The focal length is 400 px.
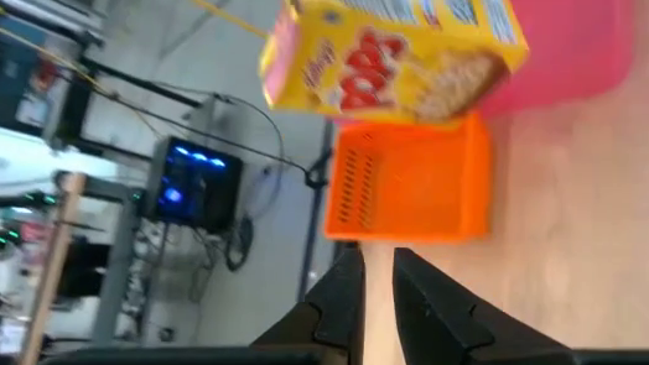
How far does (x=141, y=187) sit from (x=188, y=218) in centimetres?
35.9

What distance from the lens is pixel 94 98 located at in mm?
2476

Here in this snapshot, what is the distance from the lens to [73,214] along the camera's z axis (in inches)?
85.09

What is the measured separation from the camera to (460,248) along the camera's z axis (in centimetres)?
33.4

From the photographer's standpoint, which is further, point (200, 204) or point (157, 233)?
point (157, 233)

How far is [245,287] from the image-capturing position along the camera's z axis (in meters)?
2.160

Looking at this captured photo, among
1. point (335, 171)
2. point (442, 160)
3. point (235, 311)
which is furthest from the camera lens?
point (235, 311)

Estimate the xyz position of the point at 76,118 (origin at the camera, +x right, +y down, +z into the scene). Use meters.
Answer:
(-1.473, -0.381, 2.420)

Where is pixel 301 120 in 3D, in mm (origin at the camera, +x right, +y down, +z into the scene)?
(-121, -330, 2160)

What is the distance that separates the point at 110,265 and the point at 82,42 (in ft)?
4.189

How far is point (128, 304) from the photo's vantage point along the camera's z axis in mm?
2698

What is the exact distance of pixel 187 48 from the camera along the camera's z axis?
3990 mm

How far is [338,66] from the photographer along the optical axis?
0.658ft

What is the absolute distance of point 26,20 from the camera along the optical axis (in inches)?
86.62

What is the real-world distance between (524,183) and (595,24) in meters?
0.132

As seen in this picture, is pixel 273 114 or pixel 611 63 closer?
pixel 611 63

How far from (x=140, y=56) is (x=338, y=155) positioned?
224.03 inches

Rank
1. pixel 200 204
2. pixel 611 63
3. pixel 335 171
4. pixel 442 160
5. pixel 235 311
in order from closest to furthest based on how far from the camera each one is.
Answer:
pixel 611 63 < pixel 442 160 < pixel 335 171 < pixel 235 311 < pixel 200 204

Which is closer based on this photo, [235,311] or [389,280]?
[389,280]

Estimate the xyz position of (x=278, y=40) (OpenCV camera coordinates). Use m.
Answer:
(-0.023, -0.070, 0.198)

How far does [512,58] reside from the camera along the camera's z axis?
208 millimetres

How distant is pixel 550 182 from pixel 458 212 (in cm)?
7.7

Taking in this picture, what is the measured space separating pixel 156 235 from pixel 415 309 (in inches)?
118.77
